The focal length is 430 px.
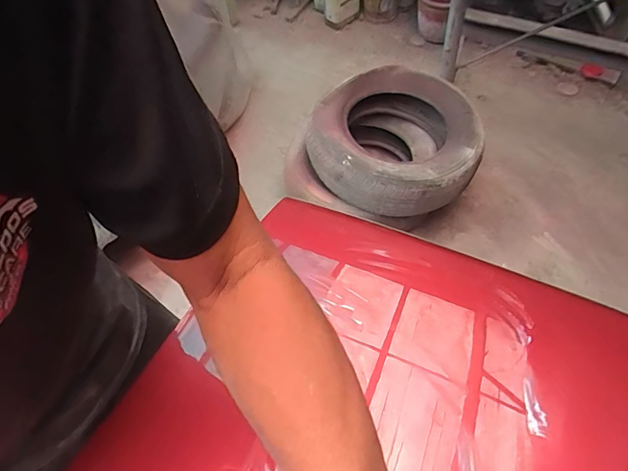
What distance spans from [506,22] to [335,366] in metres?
1.479

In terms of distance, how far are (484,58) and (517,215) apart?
0.713 m

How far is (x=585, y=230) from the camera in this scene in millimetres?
1430

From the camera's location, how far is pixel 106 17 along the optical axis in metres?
0.177

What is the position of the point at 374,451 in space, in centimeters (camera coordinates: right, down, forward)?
(3.7, 13.0, 25.9)

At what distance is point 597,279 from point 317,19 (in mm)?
1710

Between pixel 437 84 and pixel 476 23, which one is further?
pixel 476 23

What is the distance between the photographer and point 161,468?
2.178ft

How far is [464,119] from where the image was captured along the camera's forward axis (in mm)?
1366

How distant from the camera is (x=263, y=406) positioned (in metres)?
0.255

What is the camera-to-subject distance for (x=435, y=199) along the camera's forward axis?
1272mm

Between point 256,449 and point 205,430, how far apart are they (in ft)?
0.849

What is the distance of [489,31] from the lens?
4.938 feet

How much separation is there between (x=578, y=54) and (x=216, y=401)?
1.666 m

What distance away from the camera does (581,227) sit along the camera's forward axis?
1.435 meters

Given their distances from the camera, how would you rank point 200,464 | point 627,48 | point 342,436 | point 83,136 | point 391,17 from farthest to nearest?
1. point 391,17
2. point 627,48
3. point 200,464
4. point 342,436
5. point 83,136

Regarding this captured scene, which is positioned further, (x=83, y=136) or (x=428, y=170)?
(x=428, y=170)

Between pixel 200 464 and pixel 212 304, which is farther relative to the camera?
pixel 200 464

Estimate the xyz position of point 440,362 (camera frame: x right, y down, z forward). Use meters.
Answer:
(0.318, 0.320, 1.082)

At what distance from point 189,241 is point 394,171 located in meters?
1.047

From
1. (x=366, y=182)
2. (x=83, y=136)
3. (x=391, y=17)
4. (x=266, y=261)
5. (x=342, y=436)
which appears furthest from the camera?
(x=391, y=17)

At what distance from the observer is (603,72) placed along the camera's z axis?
6.160 ft

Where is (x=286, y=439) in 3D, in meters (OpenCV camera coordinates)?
(-0.016, 0.118, 0.248)
